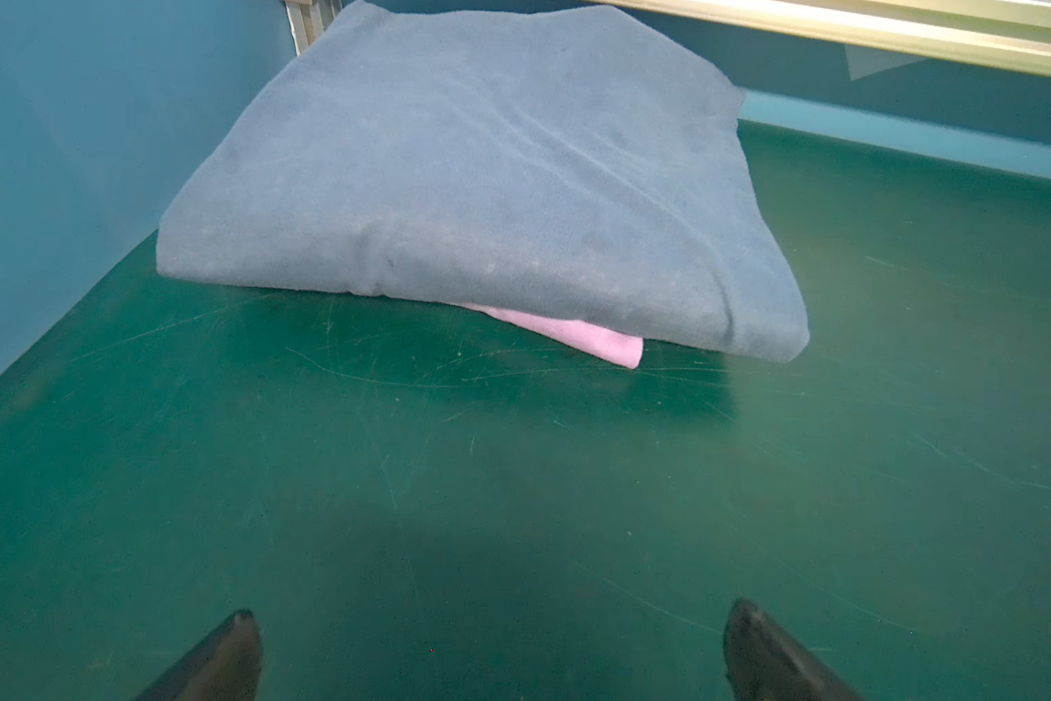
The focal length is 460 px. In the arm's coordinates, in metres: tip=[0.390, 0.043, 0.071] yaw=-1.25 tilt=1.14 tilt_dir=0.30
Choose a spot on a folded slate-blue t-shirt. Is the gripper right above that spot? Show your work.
Folded slate-blue t-shirt: at (467, 177)
Where the gripper would land: (482, 646)
Offset right in the image ~ -0.008 m
Offset up in the image ~ 0.148 m
Image right, in the arm's axes = (cos(yaw), sin(yaw)) = (cos(-1.25), sin(-1.25)) = (0.315, -0.949)
Image up, in the arm's axes = (-sin(yaw), cos(yaw)) = (0.949, 0.315)
Move = offset right * image right + offset up * image up = -0.008 * (0.315, -0.949) + 0.148 * (0.949, 0.315) = (0.138, 0.054) m
Goal = tip + move = (0.390, 0.043) + (0.138, 0.054) = (0.528, 0.097) m
Distance to move = sqrt(0.138**2 + 0.054**2) = 0.148 m
Lined up (within 0.02 m)? 0.148 >= 0.02, so no
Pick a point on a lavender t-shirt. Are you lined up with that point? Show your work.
Lavender t-shirt: at (583, 336)
Where the gripper would land: (482, 646)
Offset right in the image ~ 0.042 m
Offset up in the image ~ 0.101 m
Image right, in the arm's axes = (cos(yaw), sin(yaw)) = (cos(-1.25), sin(-1.25)) = (0.315, -0.949)
Image up, in the arm's axes = (-sin(yaw), cos(yaw)) = (0.949, 0.315)
Move = offset right * image right + offset up * image up = 0.042 * (0.315, -0.949) + 0.101 * (0.949, 0.315) = (0.109, -0.008) m
Goal = tip + move = (0.390, 0.043) + (0.109, -0.008) = (0.499, 0.035) m
Distance to move = sqrt(0.109**2 + (-0.008)**2) = 0.109 m
Lined up (within 0.02 m)? 0.109 >= 0.02, so no
